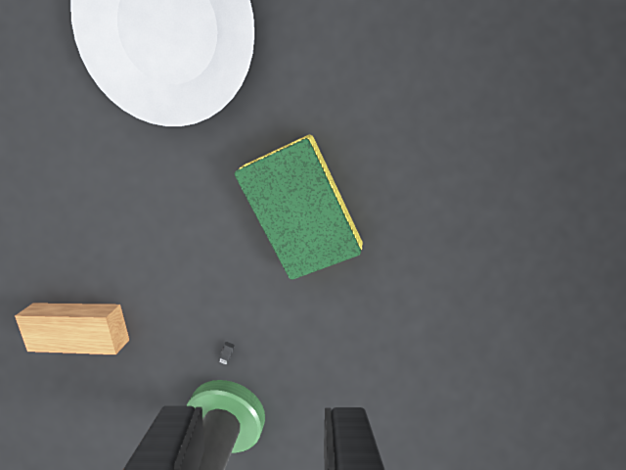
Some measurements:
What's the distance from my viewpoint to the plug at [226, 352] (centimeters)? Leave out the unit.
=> 49.7
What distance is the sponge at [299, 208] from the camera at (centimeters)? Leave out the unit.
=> 40.4
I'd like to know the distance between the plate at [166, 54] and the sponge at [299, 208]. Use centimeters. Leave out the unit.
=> 17.3
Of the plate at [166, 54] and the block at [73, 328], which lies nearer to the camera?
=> plate
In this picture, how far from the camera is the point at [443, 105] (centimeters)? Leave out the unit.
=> 37.6
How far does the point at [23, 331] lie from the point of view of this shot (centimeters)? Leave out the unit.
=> 50.6
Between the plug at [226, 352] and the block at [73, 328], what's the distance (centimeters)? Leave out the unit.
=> 16.4
